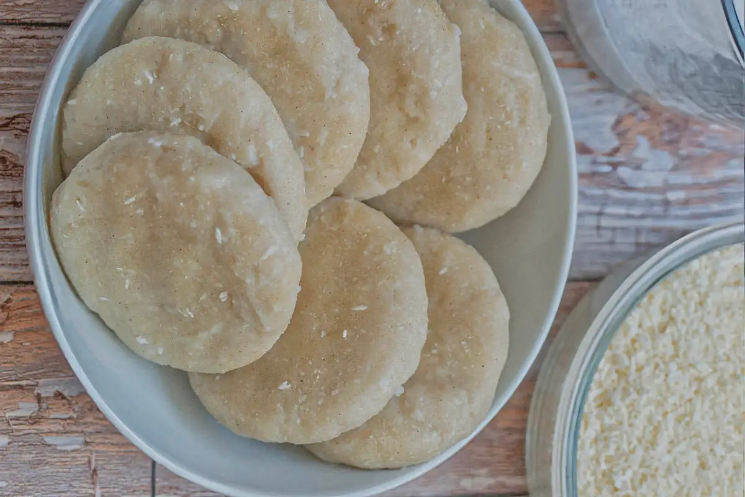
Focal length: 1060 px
The estimated depth of the round dough patty @ <176, 251> from the camera is 33.3 cm.
The estimated depth of point <156, 169> from the camera is 32.4 cm.
The estimated depth of point <270, 268> from the camera is 32.9 cm.
